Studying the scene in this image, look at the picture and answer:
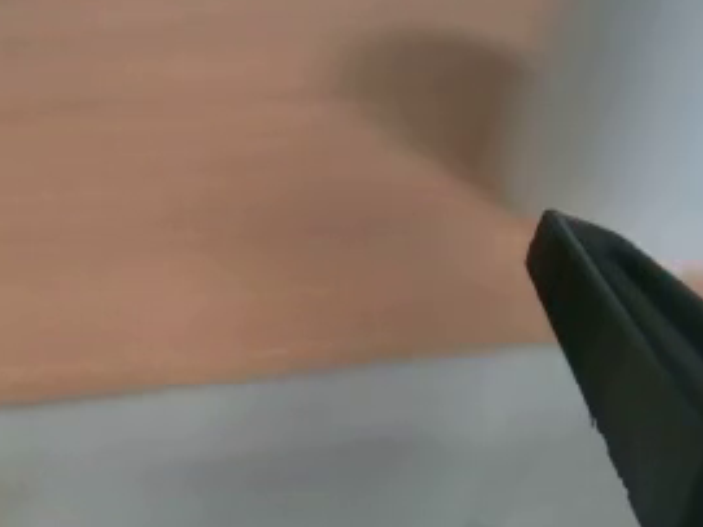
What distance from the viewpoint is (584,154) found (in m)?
0.507

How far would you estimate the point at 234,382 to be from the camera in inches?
17.32

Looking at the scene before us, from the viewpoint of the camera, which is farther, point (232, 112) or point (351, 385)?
point (232, 112)

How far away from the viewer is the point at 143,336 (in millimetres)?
444

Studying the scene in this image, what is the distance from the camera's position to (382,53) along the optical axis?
0.709m

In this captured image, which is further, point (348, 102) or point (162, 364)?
point (348, 102)

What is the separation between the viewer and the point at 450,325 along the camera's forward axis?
0.487 m

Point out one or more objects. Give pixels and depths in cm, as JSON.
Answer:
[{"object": "pale cylinder", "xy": [696, 37], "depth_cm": 44.7}]

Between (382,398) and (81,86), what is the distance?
1.077 feet

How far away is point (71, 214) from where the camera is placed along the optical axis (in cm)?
50.7

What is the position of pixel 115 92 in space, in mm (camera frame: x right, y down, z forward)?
(-178, -130, 617)

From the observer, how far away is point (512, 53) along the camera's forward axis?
2.382 ft

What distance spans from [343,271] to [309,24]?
0.310 m

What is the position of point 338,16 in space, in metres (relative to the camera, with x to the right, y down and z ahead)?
(-0.015, -0.214, 0.750)

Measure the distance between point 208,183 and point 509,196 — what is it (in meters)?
0.192

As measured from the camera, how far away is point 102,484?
1.597 feet

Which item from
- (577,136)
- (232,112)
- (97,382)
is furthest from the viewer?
(232,112)

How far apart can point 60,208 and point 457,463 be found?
1.044 ft
